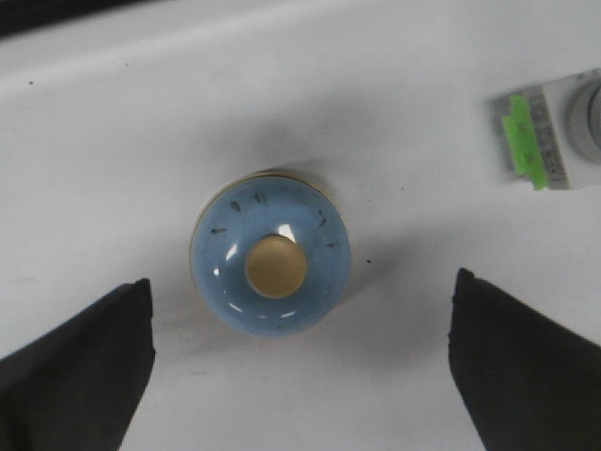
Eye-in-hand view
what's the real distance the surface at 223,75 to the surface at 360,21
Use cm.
approx. 6.2 centimetres
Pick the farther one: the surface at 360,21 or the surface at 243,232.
the surface at 360,21
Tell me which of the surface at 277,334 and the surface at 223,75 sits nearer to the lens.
the surface at 277,334
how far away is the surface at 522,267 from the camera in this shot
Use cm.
approx. 20.0 centimetres
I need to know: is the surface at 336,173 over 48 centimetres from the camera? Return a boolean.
false
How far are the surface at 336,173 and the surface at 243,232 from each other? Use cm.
approx. 5.7 centimetres
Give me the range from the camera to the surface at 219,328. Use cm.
approx. 19.1 centimetres
